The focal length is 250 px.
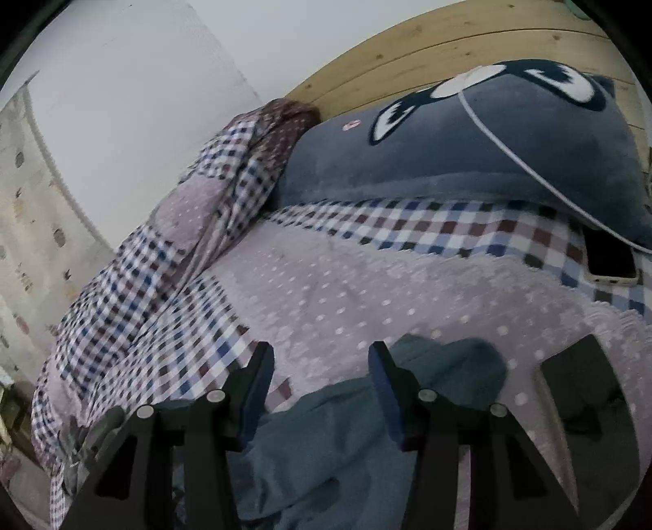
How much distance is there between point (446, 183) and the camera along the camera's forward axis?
12.16 inches

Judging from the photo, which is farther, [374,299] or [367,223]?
[367,223]

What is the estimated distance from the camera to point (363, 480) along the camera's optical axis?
0.431 feet

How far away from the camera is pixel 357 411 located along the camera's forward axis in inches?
6.45

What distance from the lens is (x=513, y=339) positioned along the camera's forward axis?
6.36 inches

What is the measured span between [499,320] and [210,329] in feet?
1.502

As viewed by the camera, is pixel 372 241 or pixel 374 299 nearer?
pixel 374 299

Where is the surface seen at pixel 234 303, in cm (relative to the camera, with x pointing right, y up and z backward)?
(-16.7, -3.8, -46.3)

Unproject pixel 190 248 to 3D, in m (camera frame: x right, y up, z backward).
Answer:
(-0.383, 0.100, -0.657)

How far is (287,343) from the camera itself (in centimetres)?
32.3

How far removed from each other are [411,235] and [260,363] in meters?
0.329

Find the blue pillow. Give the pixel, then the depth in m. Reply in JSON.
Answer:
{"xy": [468, 155], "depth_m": 0.256}

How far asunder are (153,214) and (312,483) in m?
0.857

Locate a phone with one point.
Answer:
[611,261]

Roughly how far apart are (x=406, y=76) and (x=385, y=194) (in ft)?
1.310

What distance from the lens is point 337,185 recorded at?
565mm

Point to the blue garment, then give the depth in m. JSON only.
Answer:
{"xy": [326, 440], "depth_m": 0.156}

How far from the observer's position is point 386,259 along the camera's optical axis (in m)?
0.361

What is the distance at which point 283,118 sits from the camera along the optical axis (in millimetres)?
716

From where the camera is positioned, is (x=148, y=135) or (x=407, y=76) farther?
(x=148, y=135)
